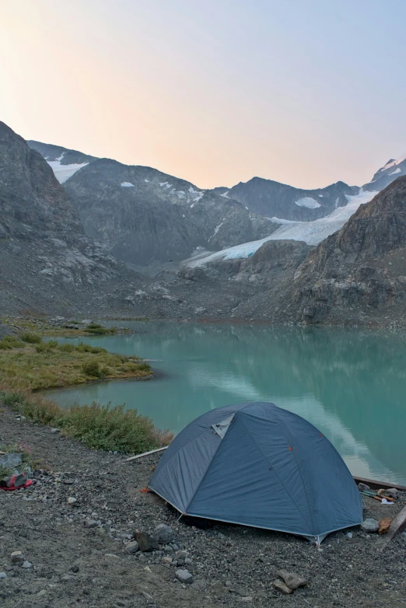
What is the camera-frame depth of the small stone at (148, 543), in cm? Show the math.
Edge pixels: (136, 542), (158, 542)
Physical span parallel to the image plane ≈ 28.1 cm
Span in pixels = 158 − 136 = 22 px
Focal length ≈ 460 px
Depth = focal length × physical span ÷ span in pixels = 460 × 28.1 ÷ 22 = 587.5 cm
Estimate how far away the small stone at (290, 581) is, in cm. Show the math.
Edge pixels: (277, 571), (305, 585)
Physical span parallel to the image plane ≈ 38.8 cm
Span in pixels = √((305 − 277)² + (585 − 571)²) = 31 px
Depth = focal length × physical span ÷ span in pixels = 460 × 38.8 ÷ 31 = 575.7 cm
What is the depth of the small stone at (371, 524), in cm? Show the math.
Edge pixels: (360, 525), (379, 525)
Physical span parallel to the image plane ≈ 32.0 cm
Span in pixels = 379 − 360 = 19 px
Depth = focal length × physical span ÷ span in pixels = 460 × 32.0 ÷ 19 = 774.7 cm
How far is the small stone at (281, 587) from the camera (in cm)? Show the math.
Edge pixels: (273, 580), (290, 594)
Physical span parallel to the image plane ≈ 25.4 cm
Span in pixels = √((290 − 273)² + (594 − 580)²) = 22 px
Depth = focal length × physical span ÷ span in pixels = 460 × 25.4 ÷ 22 = 531.1 cm
